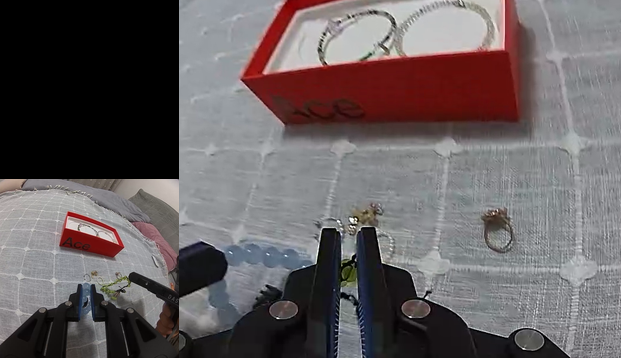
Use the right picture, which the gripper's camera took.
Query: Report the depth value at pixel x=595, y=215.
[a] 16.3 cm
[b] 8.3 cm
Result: [a] 16.3 cm
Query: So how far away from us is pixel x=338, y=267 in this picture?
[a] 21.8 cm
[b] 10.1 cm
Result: [b] 10.1 cm
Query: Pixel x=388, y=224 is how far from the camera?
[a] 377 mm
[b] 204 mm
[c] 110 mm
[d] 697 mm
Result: [b] 204 mm
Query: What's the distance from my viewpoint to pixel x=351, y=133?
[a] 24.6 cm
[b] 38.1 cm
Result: [a] 24.6 cm
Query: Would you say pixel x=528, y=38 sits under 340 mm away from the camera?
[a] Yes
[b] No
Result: [a] Yes
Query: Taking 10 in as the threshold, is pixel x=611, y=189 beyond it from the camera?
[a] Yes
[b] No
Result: [b] No
